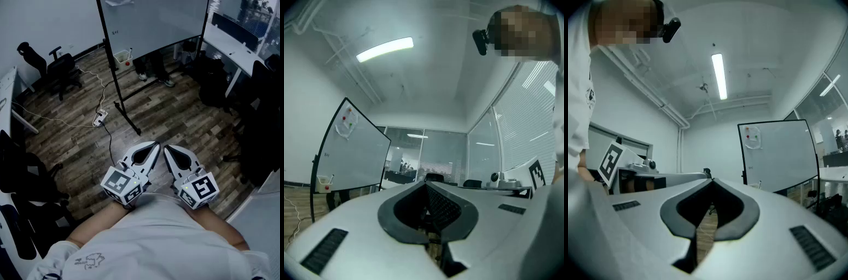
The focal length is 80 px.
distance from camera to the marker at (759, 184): 2.3 ft
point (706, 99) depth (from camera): 9.7 ft
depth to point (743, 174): 2.7 ft
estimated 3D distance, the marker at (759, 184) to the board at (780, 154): 1.6 ft
